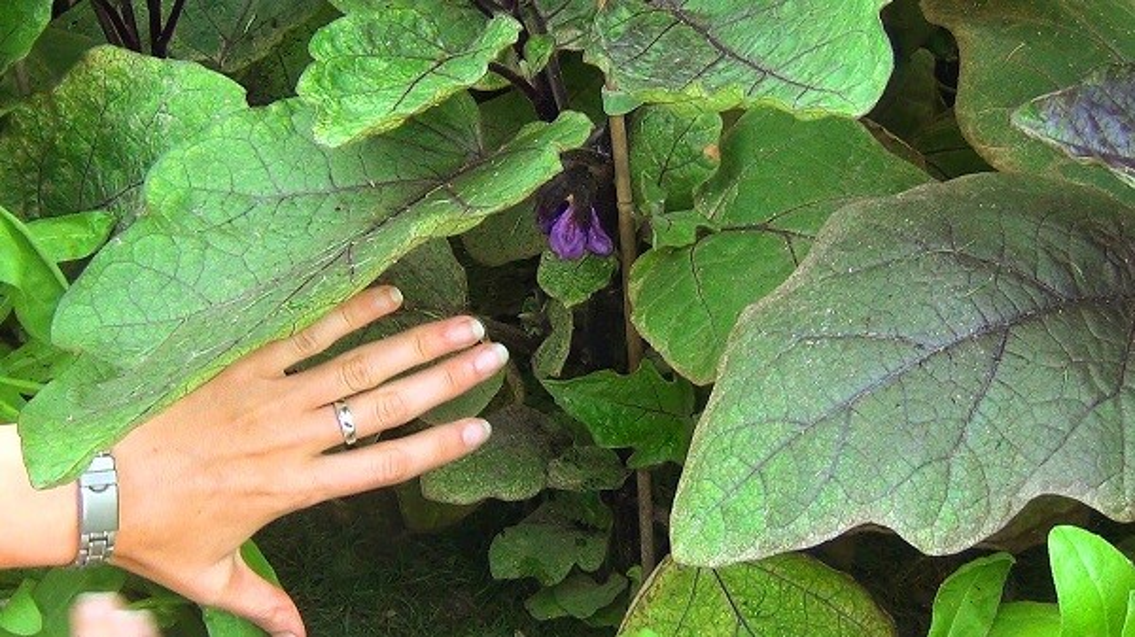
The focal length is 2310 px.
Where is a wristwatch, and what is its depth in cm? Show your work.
Pixel: (97, 511)
Edges: (93, 564), (103, 454)
Span in pixels = √((103 - 93)² + (564 - 454)²) = 110 px
Real span ≈ 4.6 cm
Distance from the camera = focal length · real span / span in pixels = 2310 · 4.6 / 110 = 96.6 cm
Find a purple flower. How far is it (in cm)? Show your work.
Pixel: (576, 231)
Edges: (540, 216), (613, 248)
Span in pixels = √((613 - 540)² + (248 - 216)²) = 80 px
Real span ≈ 3.5 cm
Distance from the camera = focal length · real span / span in pixels = 2310 · 3.5 / 80 = 101.1 cm
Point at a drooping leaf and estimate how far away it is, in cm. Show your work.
Pixel: (260, 252)
Edges: (21, 422), (577, 116)
Span in pixels = √((577 - 21)² + (422 - 116)²) = 635 px
Real span ≈ 25.3 cm
Distance from the camera = focal length · real span / span in pixels = 2310 · 25.3 / 635 = 92.0 cm
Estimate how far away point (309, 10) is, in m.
1.12
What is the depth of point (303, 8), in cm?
112.0
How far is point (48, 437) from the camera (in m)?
0.86
